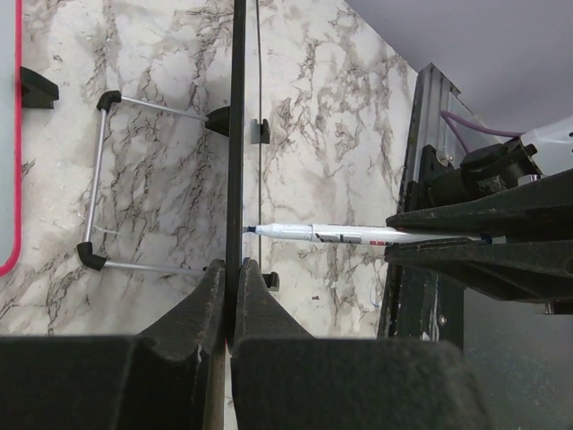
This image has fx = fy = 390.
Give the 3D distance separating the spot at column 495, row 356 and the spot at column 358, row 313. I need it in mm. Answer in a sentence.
The spot at column 358, row 313 lies at a distance from the spot at column 495, row 356 of about 261 millimetres.
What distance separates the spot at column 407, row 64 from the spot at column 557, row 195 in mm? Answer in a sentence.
The distance from the spot at column 407, row 64 to the spot at column 557, row 195 is 655 millimetres.
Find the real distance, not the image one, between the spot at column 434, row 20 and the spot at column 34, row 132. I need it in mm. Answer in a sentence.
Going straight from the spot at column 434, row 20 to the spot at column 34, row 132 covers 663 millimetres.
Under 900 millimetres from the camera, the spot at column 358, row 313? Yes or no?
yes
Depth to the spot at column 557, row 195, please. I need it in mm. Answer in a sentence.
The depth at the spot at column 557, row 195 is 182 millimetres.
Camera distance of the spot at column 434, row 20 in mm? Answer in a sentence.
The depth at the spot at column 434, row 20 is 690 millimetres.
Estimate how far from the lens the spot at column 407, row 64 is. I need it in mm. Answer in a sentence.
The camera is separated from the spot at column 407, row 64 by 763 millimetres.
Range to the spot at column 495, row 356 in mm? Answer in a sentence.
The camera is separated from the spot at column 495, row 356 by 557 millimetres.
